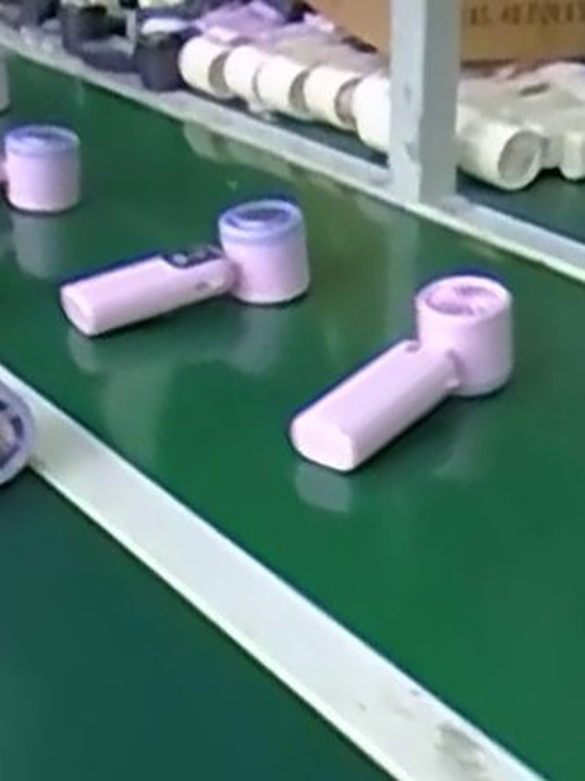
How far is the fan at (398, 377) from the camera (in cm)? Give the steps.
Edges: (504, 285), (323, 467)
True span ~ 14.9 cm
Span in pixels = sqrt((504 - 323)**2 + (467 - 285)**2) = 257 px
Focal length ~ 1330 px
Distance = focal length * true span / span in pixels = 1330 * 14.9 / 257 = 77.1 cm
